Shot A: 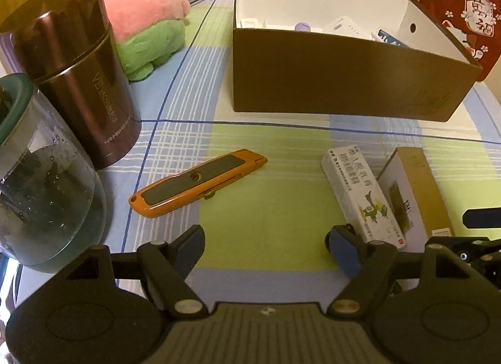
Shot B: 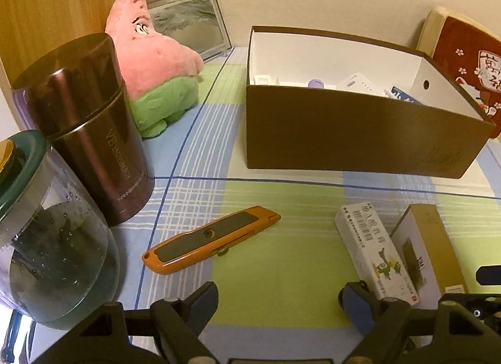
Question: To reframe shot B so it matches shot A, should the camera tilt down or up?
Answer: down

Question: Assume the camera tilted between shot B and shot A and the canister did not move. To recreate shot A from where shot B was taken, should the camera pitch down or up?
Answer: down

